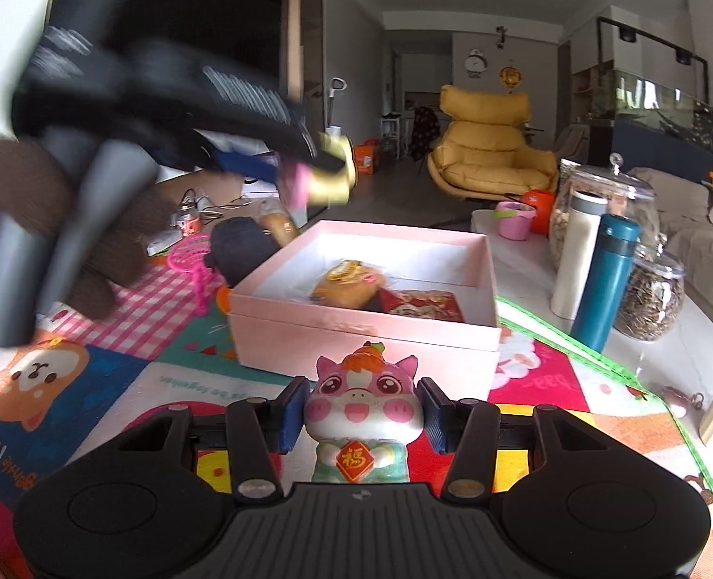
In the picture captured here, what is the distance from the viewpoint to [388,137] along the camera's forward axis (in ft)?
16.631

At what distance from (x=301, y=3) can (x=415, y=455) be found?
2502 millimetres

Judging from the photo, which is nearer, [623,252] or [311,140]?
[311,140]

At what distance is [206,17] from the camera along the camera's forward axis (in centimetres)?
117.1

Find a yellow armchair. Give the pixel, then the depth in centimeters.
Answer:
(488,151), 204.1 centimeters

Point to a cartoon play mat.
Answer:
(570, 407)

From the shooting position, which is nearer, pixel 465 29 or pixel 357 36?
pixel 357 36

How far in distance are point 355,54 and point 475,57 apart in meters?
2.088

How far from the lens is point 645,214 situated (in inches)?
20.87

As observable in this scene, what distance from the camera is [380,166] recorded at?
4.456m

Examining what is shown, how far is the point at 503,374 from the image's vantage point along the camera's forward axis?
0.264 meters

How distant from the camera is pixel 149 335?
320 millimetres

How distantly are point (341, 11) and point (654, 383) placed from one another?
4.060m

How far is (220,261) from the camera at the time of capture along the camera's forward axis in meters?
0.369

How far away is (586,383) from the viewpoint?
10.00 inches

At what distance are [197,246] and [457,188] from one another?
1584 millimetres

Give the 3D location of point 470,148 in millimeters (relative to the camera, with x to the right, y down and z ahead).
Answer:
(714, -893, 2040)

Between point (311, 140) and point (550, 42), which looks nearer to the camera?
point (311, 140)

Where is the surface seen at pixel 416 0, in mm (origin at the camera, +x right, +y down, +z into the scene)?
(803, -4047, 3679)
